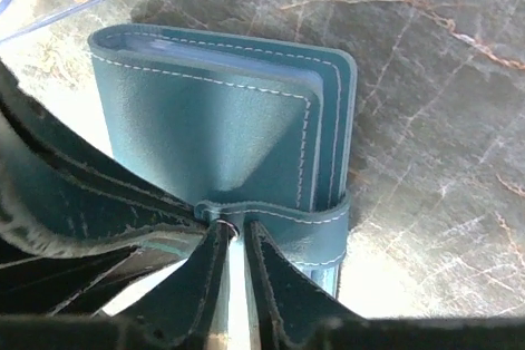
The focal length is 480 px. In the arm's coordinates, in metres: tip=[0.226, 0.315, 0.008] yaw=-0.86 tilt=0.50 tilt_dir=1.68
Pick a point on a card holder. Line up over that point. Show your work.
Card holder: at (227, 107)
Where the gripper would land: (263, 197)
Offset right in the image ~ -0.007 m
Offset up in the image ~ 0.038 m
Image right, in the arm's axes = (cos(yaw), sin(yaw)) = (cos(-0.86), sin(-0.86)) = (0.652, -0.758)
Image up, in the arm's axes = (-sin(yaw), cos(yaw)) = (0.758, 0.652)
Move = offset right * image right + offset up * image up = -0.007 * (0.652, -0.758) + 0.038 * (0.758, 0.652) = (0.024, 0.030) m
Goal = tip + move = (0.226, 0.315) + (0.024, 0.030) = (0.250, 0.345) m
Length of the move = sqrt(0.024**2 + 0.030**2) = 0.038 m
Lined up to begin with (within 0.02 m)? 0.038 >= 0.02, so no
